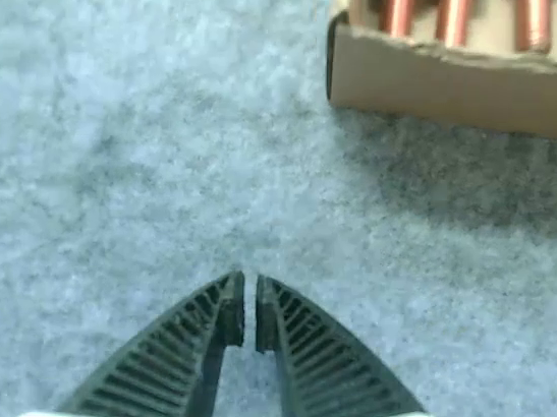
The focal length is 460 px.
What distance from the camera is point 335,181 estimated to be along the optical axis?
14.4 cm

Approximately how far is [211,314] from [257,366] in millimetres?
35

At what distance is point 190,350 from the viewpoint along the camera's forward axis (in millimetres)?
98

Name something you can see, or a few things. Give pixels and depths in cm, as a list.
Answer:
- bolts (456,7): 14.0 cm

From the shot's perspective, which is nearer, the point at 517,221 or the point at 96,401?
the point at 96,401

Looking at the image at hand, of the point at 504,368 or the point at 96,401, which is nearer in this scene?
the point at 96,401

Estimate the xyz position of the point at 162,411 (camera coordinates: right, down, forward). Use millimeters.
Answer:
(-20, 35, 80)

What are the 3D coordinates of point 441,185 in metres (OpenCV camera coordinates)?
(0.050, -0.007, 0.142)

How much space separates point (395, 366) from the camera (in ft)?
0.443

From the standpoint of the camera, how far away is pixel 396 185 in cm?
14.3

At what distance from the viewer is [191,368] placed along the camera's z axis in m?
0.093

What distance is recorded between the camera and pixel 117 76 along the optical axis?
0.510 ft

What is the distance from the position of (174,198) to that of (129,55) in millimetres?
53

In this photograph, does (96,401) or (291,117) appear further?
(291,117)

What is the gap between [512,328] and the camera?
13.4 cm

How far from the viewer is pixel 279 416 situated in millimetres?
135

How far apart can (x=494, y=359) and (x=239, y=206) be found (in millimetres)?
87

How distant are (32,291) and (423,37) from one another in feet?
0.489
